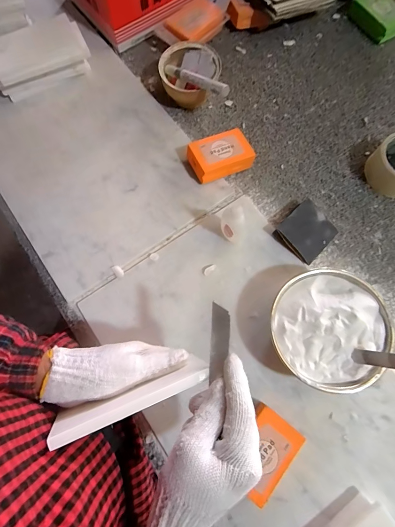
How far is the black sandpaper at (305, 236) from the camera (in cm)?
44.3
